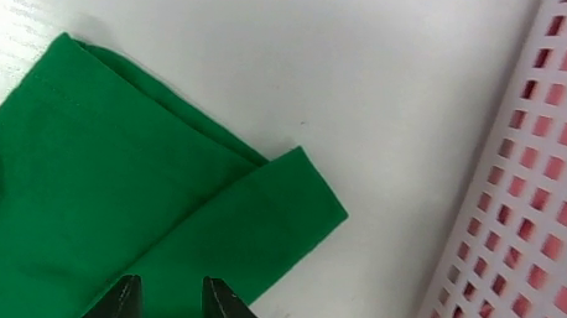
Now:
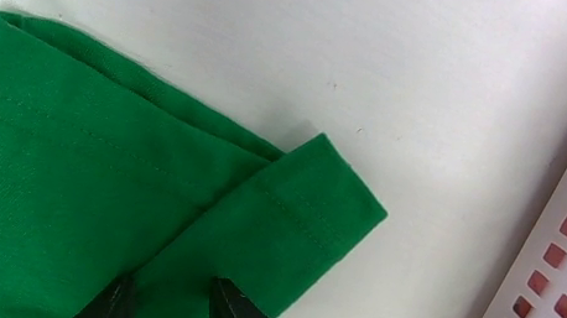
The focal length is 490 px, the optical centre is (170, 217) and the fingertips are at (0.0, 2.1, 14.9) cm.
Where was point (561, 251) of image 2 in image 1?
[466, 247]
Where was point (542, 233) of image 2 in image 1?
[457, 233]
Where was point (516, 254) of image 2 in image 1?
[443, 249]
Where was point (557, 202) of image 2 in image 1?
[467, 208]
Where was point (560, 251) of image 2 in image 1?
[466, 247]
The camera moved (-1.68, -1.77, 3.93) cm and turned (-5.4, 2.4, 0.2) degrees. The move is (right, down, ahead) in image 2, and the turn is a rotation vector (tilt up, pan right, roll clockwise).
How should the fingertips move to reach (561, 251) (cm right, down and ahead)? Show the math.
Match in image 1: (466, 247)
Lens distortion: small
With the camera's turn undone = (466, 247) rotated by (5.4, -2.4, -0.2) degrees = (438, 200)
Parallax in x = 438 - 561 = -123 px
Pixels from centre = 438 - 170 = 268 px
Depth = (focal length × move right - pixels from centre × move ahead) / parallax = (490 × (-1.68) - 268 × 3.93) / (-123) = (-823.2 - 1053.24) / (-123) = -1876.44 / (-123) = 15.3 cm
Right of the camera ≈ 12.4 cm
Down from the camera ≈ 1.1 cm
From the fingertips = (right, down, depth) - fingertips = (12.4, 1.1, 15.3) - (0.0, 2.1, 14.9) = (12.4, -1.0, 0.4) cm
Is that point where the fingertips would close? no
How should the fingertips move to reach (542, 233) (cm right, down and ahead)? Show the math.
Match in image 1: (457, 233)
Lens distortion: small
With the camera's turn undone = (457, 233) rotated by (5.4, -2.4, -0.2) degrees = (430, 186)
Parallax in x = 430 - 542 = -112 px
Pixels from centre = 430 - 170 = 260 px
Depth = (focal length × move right - pixels from centre × move ahead) / parallax = (490 × (-1.68) - 260 × 3.93) / (-112) = (-823.2 - 1021.8) / (-112) = -1845 / (-112) = 16.5 cm
Right of the camera ≈ 12.8 cm
Down from the camera ≈ 0.6 cm
From the fingertips = (right, down, depth) - fingertips = (12.8, 0.6, 16.5) - (0.0, 2.1, 14.9) = (12.8, -1.5, 1.6) cm
Is that point where the fingertips would close? no
